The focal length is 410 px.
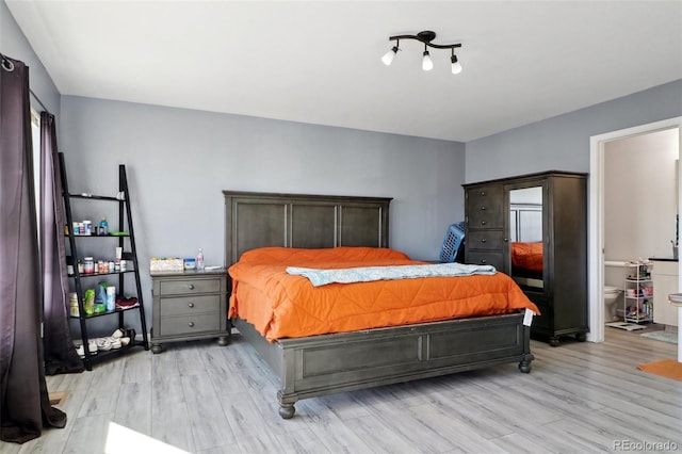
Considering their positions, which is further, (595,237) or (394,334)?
(595,237)

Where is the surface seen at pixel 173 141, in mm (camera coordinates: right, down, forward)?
(-1731, -885, 4219)

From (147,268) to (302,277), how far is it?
2.30 metres

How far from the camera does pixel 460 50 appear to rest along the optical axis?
2.92 metres

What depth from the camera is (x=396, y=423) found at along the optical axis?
7.70 ft

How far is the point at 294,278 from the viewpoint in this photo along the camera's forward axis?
99.8 inches

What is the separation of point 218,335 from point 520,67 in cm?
350

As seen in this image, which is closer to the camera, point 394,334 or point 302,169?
point 394,334

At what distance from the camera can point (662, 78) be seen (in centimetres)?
345

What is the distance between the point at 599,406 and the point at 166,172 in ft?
13.5

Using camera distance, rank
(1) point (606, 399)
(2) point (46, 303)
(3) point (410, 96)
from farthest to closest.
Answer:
1. (3) point (410, 96)
2. (2) point (46, 303)
3. (1) point (606, 399)

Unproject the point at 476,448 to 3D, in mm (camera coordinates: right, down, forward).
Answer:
(686, 1116, 2064)

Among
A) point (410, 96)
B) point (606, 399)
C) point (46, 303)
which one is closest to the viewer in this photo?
point (606, 399)

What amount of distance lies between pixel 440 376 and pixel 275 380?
1.25 metres

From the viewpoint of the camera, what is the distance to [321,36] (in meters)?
2.72

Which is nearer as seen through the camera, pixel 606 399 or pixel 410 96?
pixel 606 399

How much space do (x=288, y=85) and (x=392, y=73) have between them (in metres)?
0.93

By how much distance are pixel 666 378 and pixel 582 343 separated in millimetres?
1034

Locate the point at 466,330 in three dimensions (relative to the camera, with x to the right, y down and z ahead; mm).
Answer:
(885, 734, 2891)

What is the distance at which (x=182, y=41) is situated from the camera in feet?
9.16

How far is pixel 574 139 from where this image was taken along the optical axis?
436cm

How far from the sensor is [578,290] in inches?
163

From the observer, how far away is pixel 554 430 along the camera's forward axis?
225 cm
